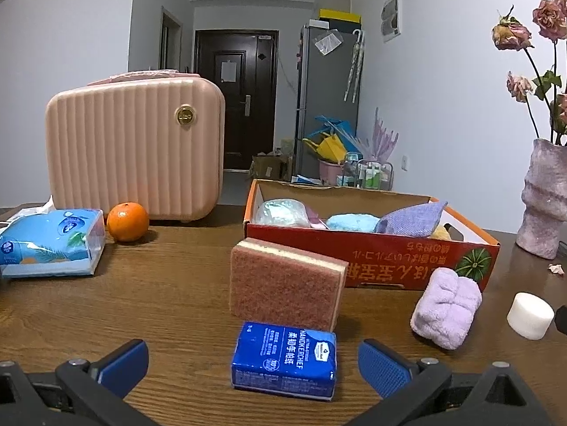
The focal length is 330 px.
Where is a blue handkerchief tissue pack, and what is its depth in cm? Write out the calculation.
Location: (284, 362)
Endpoints: (233, 354), (337, 367)
Size in pixels = sqrt((337 - 233)^2 + (367 - 354)^2) = 105 px
Actual size: about 7.4 cm
Distance = focal length * actual size / size in pixels = 330 * 7.4 / 105 = 23.3 cm
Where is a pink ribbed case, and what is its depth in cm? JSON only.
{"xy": [135, 151], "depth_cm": 46.5}
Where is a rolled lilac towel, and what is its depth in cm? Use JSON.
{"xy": [447, 307], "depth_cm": 26.2}
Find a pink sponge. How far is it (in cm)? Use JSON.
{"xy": [286, 284], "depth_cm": 27.4}
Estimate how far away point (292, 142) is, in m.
4.431
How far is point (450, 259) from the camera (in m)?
0.344
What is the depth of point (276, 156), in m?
4.155
